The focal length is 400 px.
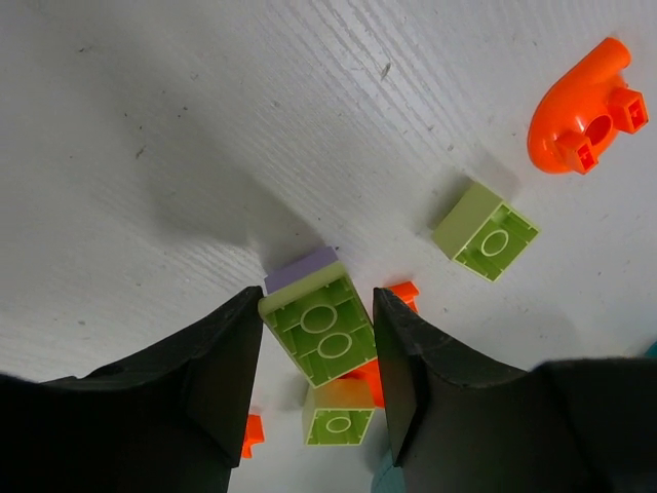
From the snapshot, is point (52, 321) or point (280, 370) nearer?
point (52, 321)

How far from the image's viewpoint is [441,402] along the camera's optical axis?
5.8cm

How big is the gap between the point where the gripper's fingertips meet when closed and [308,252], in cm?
2.7

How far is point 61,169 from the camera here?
126mm

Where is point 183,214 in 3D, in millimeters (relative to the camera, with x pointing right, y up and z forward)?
(-54, 14, 146)

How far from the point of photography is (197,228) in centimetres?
15.1

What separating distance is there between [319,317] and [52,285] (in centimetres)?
9.9

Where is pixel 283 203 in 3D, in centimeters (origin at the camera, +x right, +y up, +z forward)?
(-1.8, 1.9, 15.5)

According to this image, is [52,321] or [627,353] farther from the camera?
[627,353]

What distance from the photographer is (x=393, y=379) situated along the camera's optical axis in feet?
0.326

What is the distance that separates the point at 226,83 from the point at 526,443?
0.410 ft

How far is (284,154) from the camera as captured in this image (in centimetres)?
14.5

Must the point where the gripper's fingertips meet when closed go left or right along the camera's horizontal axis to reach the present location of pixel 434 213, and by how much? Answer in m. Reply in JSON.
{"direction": "right", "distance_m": 0.052}

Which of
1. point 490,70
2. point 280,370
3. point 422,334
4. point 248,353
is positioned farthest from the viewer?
point 280,370

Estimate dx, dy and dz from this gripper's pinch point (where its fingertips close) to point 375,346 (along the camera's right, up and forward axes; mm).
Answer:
(22, -20, 3)

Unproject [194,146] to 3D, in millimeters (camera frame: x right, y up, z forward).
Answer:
(-46, 35, 134)

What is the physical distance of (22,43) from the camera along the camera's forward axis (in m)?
0.107

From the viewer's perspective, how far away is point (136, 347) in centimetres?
17.3

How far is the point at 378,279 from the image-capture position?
0.629ft

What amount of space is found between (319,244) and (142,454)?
117 millimetres

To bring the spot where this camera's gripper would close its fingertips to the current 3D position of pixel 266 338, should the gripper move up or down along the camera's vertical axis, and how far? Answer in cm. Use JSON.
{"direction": "down", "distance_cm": 2.5}

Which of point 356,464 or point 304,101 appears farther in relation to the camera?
point 356,464

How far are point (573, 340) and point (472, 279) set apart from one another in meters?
0.122

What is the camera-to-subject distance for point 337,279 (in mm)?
142

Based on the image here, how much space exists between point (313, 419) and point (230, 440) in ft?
0.349

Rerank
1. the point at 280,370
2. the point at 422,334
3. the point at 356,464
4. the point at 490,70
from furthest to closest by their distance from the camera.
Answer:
the point at 356,464, the point at 280,370, the point at 490,70, the point at 422,334
